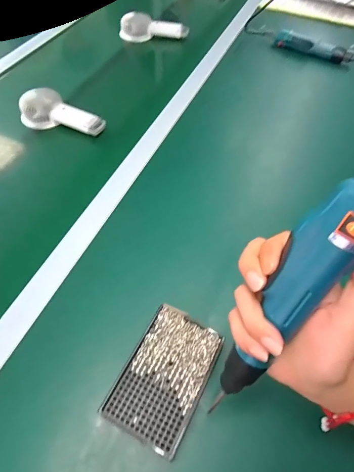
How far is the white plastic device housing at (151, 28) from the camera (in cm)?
88.6
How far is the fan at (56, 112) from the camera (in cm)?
64.0
